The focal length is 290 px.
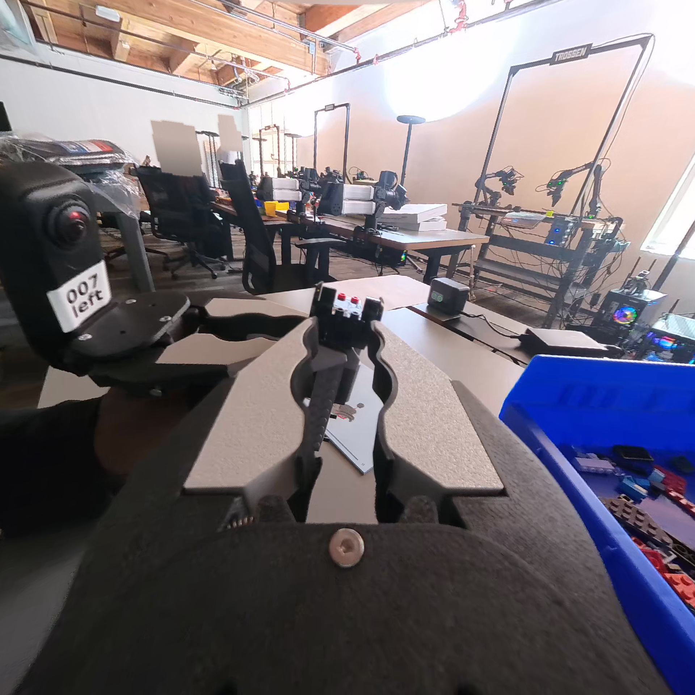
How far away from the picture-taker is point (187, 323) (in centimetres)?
19.6

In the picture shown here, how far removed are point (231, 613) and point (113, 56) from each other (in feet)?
26.242

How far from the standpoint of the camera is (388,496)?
248mm

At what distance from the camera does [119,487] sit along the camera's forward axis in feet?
0.686

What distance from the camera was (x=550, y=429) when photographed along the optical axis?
0.309 meters

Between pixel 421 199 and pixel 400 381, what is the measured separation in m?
4.968

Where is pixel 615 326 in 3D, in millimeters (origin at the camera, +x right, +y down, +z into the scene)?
(2073, -161, 2255)

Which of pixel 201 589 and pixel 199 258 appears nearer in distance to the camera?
pixel 201 589

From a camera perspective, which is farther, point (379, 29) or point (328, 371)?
point (379, 29)

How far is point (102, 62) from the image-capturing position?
4720mm

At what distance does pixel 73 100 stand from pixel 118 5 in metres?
1.720

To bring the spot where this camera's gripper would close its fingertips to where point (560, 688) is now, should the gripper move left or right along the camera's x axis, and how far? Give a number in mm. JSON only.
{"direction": "right", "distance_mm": 29}

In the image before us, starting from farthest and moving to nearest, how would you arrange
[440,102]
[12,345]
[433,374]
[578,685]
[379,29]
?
1. [379,29]
2. [440,102]
3. [12,345]
4. [433,374]
5. [578,685]

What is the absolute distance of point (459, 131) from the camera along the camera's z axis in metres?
3.725

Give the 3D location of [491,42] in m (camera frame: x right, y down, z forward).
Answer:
(1.591, -3.385, 3.233)

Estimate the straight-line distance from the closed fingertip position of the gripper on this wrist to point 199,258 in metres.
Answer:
3.712

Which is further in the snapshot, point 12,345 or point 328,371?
point 12,345

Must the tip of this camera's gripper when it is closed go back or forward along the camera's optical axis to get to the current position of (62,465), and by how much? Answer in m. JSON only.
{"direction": "forward", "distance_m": 0.038}

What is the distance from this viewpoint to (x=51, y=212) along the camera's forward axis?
0.135 m

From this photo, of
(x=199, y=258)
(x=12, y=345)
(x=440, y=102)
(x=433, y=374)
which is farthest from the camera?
(x=440, y=102)

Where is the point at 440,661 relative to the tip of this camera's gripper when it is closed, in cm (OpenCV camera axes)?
(1.4, 5.7, -11.4)

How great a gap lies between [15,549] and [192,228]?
3483mm

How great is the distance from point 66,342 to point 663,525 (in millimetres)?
462

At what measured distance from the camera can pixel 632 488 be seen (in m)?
0.265

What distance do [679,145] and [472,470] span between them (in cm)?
409.8

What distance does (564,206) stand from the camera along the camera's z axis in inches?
107.32

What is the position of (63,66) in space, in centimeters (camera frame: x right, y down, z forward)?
(-438.5, -434.6, 450.8)
